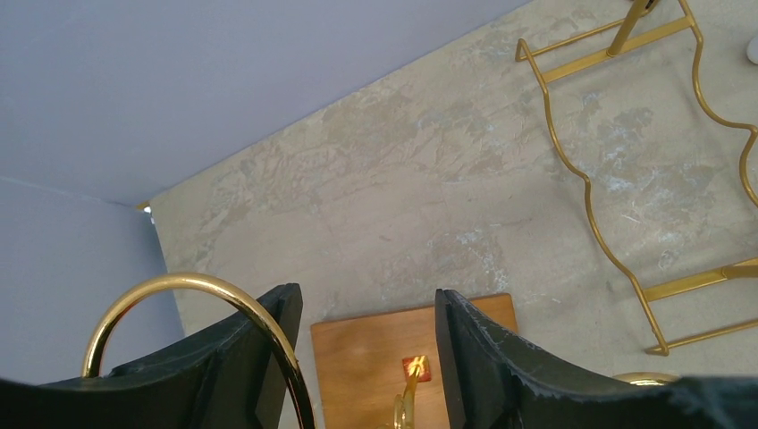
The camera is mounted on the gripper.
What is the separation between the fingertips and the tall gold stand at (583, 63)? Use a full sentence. The separation between the fingertips and the tall gold stand at (583, 63) measures 35.8 cm.
